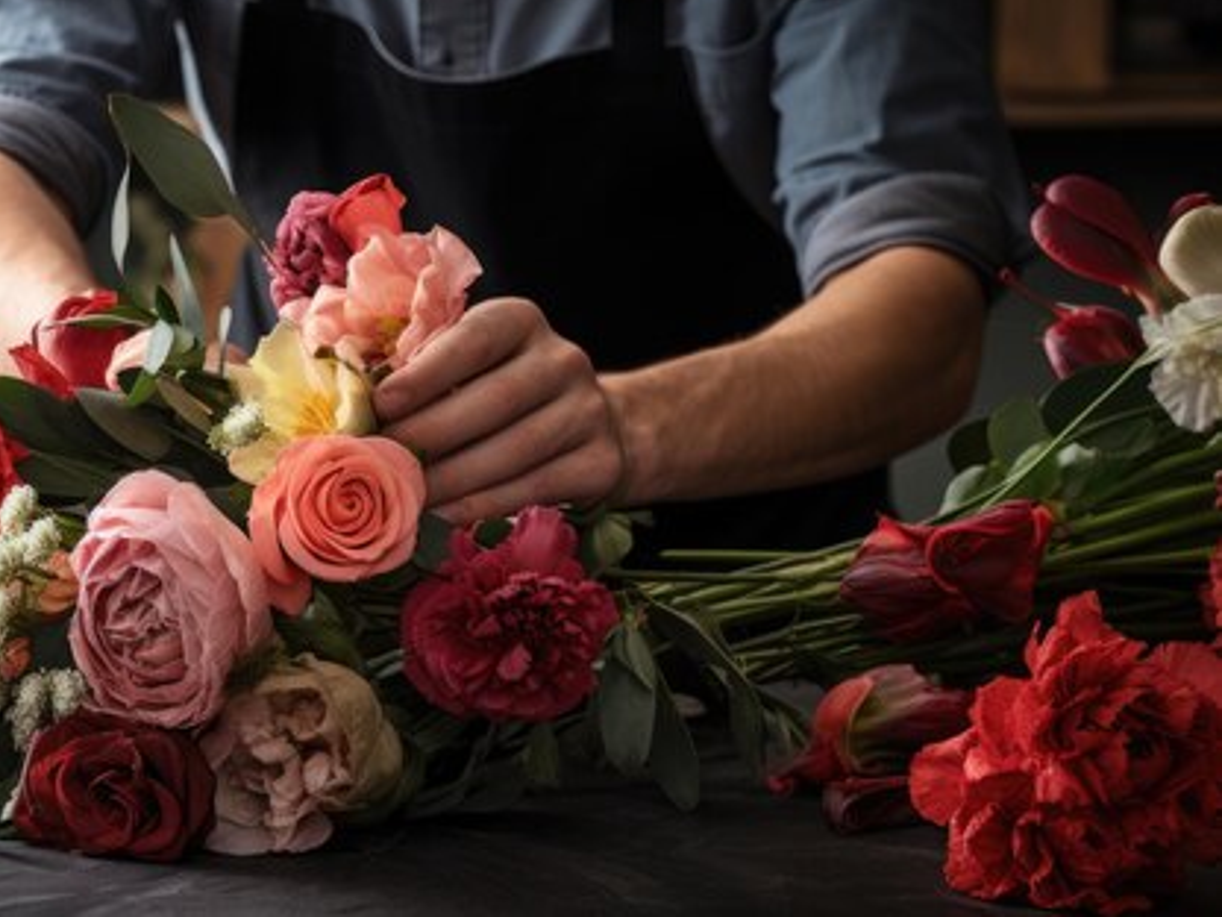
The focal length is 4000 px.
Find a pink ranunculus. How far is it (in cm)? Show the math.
Pixel: (163, 601)
Endpoints: (160, 471), (168, 727)
Size in pixels = √((168 - 160)² + (727 - 471)²) = 256 px
True size ≈ 9.6 cm
Depth = focal length × true size / size in pixels = 4000 × 9.6 / 256 = 150.0 cm
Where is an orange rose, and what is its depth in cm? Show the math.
Pixel: (336, 512)
Endpoints: (262, 565), (415, 459)
Size in pixels = √((415 - 262)² + (565 - 459)²) = 186 px
True size ≈ 7.0 cm
Depth = focal length × true size / size in pixels = 4000 × 7.0 / 186 = 150.5 cm
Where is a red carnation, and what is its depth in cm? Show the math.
Pixel: (509, 624)
Endpoints: (424, 695), (580, 565)
Size in pixels = √((580 - 424)² + (695 - 565)²) = 203 px
True size ≈ 7.7 cm
Depth = focal length × true size / size in pixels = 4000 × 7.7 / 203 = 151.7 cm
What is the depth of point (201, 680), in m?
1.499
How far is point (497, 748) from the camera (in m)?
1.636
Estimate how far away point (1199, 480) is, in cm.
163.6
